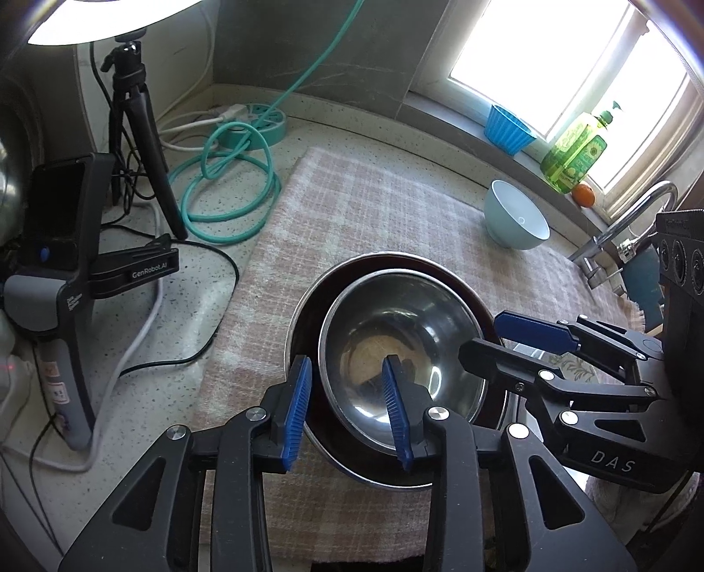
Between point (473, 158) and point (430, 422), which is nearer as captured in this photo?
point (430, 422)

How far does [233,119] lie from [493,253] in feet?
1.29

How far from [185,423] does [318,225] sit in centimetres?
21.7

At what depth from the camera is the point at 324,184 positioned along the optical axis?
288 millimetres

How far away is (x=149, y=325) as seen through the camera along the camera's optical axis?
18.1cm

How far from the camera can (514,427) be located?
6.5cm

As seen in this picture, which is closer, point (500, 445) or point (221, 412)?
point (500, 445)

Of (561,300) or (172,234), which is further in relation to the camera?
(561,300)

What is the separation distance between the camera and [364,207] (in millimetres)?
287

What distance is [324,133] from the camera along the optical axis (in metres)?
0.40

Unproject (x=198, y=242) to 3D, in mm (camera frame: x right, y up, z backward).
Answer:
(-153, 51, -245)

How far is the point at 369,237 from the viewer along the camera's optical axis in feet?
0.88

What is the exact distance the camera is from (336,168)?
0.31 metres

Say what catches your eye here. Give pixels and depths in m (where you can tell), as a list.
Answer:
- larger steel bowl [304,317]: 0.139 m
- tap [623,219]
- checked cloth [361,207]: 0.286 m
- pale blue bowl [516,215]
- speckled desk [184,335]: 0.203 m
- small steel bowl [403,347]: 0.178 m

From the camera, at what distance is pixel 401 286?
0.559 ft

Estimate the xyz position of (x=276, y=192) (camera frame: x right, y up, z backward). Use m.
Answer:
(-0.085, 0.120, -0.301)

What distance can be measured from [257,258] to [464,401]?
191mm

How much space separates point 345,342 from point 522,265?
12.34 inches
